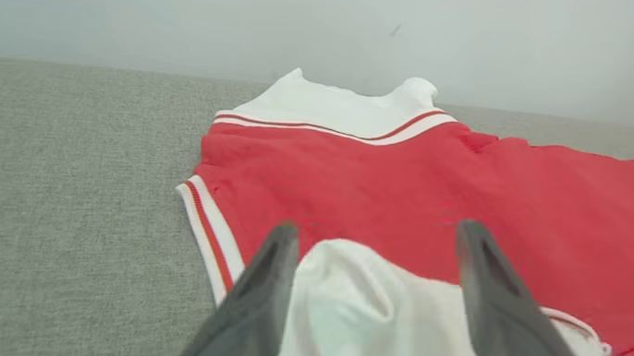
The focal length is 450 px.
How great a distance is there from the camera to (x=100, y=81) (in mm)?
299

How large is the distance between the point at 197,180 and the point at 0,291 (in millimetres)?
91

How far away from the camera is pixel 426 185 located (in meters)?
0.264

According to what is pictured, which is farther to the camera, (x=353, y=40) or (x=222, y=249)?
(x=353, y=40)

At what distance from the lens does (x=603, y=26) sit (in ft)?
1.773

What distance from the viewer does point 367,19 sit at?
485mm

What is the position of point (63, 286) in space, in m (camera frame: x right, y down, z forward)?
(-0.093, 0.040, 0.171)

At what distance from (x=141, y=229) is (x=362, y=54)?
1.212 feet

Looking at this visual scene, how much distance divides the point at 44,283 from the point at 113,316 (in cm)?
2.9

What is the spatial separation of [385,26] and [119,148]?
1.114ft

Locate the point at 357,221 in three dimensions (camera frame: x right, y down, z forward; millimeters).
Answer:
(20, 22, 222)

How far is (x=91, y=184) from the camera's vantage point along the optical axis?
0.707ft

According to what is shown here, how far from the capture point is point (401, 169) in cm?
27.3

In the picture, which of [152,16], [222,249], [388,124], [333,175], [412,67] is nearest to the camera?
[222,249]

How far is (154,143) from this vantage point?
250mm

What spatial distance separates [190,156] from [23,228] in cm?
8.4

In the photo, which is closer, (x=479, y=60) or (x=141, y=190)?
(x=141, y=190)

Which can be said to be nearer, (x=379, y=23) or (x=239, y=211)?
(x=239, y=211)

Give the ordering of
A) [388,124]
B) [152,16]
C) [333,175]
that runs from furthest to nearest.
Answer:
[152,16], [388,124], [333,175]

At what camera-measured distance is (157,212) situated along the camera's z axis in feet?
0.687

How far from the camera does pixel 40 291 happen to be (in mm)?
167

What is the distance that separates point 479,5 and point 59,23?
1.368 feet

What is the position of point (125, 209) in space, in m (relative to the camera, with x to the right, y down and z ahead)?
(-0.084, 0.015, 0.206)
